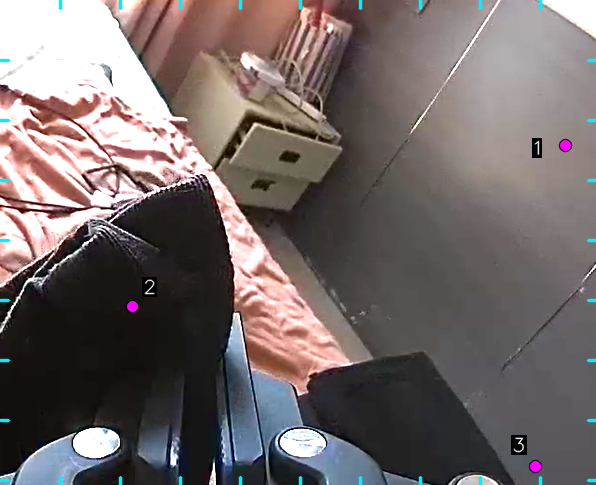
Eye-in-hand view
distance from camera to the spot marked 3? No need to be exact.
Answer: 1.4m
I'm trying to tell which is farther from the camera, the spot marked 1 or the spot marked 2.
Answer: The spot marked 1
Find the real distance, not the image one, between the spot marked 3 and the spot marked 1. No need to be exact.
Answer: 0.8m
